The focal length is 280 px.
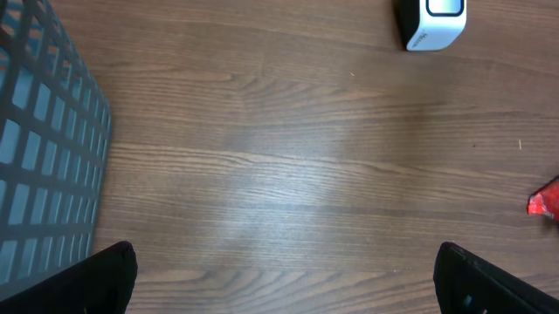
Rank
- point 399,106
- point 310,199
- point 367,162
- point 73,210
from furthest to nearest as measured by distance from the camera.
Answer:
point 399,106
point 367,162
point 310,199
point 73,210

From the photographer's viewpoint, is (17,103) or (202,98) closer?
(17,103)

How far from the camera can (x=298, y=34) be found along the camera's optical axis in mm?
471

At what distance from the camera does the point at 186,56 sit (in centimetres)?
42.7

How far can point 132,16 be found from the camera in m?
0.426

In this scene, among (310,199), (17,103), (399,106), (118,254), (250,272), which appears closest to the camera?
(118,254)

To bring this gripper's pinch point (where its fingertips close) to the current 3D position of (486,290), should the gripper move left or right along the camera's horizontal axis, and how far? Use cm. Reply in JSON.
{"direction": "right", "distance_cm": 5.0}

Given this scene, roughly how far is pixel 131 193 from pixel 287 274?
0.768 feet

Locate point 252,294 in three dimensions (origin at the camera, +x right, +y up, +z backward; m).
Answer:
(-0.036, -0.179, -0.370)

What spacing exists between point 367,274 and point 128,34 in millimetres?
495

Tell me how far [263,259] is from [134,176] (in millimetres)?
204

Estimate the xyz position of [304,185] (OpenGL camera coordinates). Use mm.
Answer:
(35, -40, -414)

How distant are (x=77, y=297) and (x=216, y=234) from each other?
31.7 cm

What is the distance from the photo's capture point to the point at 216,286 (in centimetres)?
36.5

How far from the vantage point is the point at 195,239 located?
0.373 m

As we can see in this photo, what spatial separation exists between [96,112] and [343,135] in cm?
33.2

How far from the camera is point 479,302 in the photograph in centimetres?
6.7

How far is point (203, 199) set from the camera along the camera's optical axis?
1.265 ft

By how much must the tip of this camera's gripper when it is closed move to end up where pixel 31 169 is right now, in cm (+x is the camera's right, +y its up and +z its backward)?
(-17.9, 2.5, -10.8)

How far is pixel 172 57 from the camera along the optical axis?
423mm

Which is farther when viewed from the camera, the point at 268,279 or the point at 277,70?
the point at 277,70

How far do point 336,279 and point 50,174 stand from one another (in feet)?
1.145

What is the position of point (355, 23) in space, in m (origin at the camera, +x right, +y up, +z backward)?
(0.131, 0.238, -0.498)

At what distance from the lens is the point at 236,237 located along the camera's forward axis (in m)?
0.382

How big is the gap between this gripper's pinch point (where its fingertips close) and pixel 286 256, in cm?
31.0

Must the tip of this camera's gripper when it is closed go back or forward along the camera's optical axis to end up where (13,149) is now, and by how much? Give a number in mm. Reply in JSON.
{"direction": "forward", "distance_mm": 87}

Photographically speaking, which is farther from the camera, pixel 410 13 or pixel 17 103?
pixel 410 13
